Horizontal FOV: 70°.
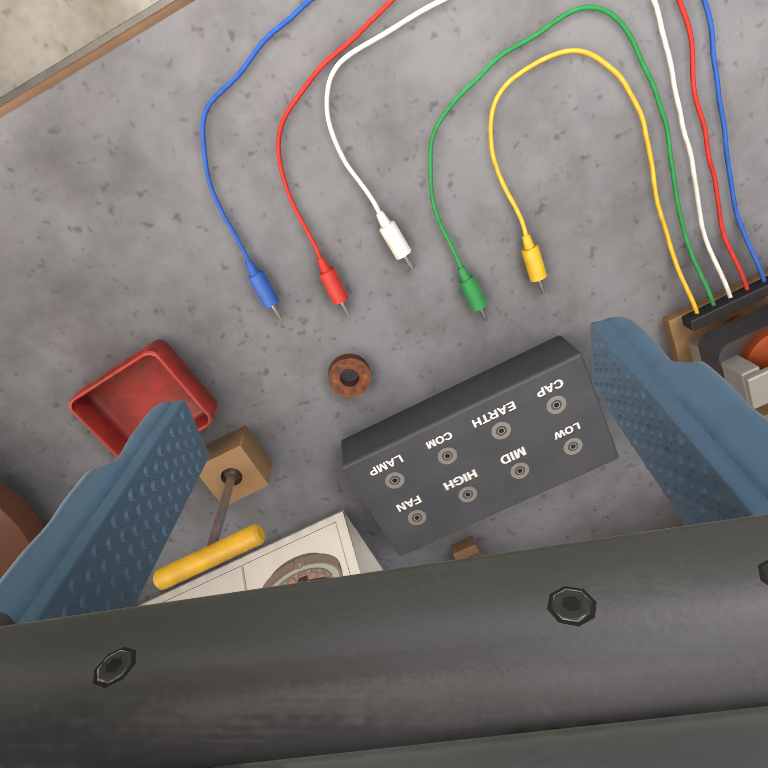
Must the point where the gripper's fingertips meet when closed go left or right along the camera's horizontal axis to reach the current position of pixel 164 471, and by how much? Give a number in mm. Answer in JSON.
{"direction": "left", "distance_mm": 55}

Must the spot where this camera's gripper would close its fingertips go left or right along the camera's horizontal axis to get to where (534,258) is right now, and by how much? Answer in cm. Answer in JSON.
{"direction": "right", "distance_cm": 11.4}

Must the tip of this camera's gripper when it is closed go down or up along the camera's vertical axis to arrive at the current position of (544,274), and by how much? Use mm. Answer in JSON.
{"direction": "up", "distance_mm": 88}

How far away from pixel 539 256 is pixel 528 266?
1.1 centimetres

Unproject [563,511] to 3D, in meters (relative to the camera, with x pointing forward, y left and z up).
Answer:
(0.542, -0.177, -0.126)

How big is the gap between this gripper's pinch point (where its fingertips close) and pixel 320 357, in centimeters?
30.4

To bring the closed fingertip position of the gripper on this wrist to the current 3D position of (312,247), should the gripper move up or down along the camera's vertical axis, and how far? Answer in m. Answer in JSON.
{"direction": "up", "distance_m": 0.105}

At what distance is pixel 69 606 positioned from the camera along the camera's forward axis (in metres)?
0.097

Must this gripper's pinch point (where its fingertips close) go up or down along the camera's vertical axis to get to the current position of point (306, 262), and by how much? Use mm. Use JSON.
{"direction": "up", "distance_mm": 95}

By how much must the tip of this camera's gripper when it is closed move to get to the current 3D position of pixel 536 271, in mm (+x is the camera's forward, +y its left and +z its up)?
(272, -117, 89)

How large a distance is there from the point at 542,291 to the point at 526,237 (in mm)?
46

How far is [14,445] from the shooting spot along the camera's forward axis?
18.08 inches

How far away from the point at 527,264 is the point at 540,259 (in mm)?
10

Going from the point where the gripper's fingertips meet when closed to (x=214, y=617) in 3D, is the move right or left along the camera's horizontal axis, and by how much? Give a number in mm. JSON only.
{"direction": "left", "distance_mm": 21}

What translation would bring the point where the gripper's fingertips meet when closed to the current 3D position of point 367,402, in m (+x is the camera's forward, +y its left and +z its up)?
(0.320, 0.015, -0.013)

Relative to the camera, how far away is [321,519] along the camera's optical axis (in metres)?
0.519

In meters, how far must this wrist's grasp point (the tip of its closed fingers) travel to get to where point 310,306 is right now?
0.293

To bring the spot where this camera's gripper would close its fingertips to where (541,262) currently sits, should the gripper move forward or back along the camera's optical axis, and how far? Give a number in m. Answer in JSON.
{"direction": "forward", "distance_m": 0.270}

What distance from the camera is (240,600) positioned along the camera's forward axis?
6.6 centimetres

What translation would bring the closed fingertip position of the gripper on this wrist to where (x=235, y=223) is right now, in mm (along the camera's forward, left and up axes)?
(249, 109, 120)
